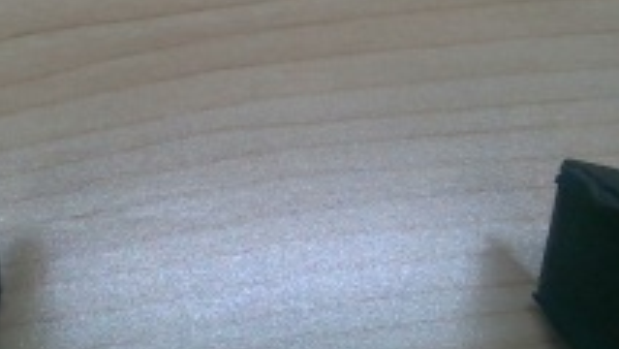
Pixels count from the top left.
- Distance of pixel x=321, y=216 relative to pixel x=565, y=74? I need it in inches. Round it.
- ~2 inches
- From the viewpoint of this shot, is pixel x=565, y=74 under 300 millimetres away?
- yep
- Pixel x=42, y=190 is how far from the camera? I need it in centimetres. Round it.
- ~11 centimetres
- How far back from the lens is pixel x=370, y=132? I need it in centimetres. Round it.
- ~12 centimetres
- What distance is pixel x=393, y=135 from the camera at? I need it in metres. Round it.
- ~0.12 metres
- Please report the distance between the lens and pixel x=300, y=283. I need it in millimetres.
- ~106 millimetres
